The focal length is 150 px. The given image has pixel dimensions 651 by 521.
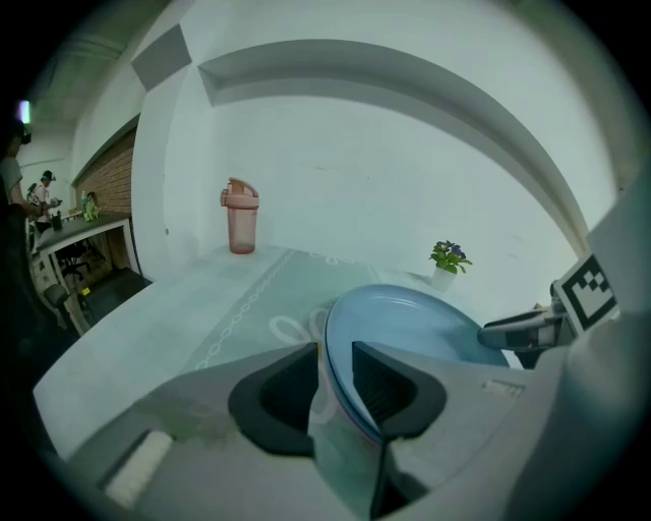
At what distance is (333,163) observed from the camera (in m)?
0.49

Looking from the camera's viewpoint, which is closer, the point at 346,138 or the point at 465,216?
the point at 346,138

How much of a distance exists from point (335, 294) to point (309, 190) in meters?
0.41

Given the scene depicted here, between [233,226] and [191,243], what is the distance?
0.48 m

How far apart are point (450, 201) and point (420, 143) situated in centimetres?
25.0

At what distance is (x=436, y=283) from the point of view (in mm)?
404

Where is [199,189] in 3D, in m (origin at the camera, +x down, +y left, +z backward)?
(-0.338, 0.593, -0.539)

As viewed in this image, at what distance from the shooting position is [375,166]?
18.84 inches

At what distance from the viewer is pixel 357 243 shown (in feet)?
1.91

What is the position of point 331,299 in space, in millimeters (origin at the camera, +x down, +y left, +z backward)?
(67, -4, -276)

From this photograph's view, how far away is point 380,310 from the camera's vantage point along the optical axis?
20.4 cm

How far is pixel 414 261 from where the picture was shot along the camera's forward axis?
1.913ft

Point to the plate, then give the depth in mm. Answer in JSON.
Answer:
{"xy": [416, 322], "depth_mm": 205}

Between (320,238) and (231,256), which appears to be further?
(320,238)

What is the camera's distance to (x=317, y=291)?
29.2 cm

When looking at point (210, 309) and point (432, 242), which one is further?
point (432, 242)

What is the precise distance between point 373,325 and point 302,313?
0.11 metres

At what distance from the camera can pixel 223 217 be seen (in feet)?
1.92
